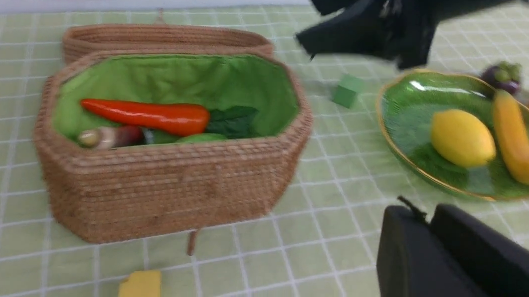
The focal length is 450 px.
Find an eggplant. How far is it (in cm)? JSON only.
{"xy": [500, 75], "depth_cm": 69.1}
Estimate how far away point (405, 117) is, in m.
0.661
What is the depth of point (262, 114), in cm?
54.9
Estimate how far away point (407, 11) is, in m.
0.295
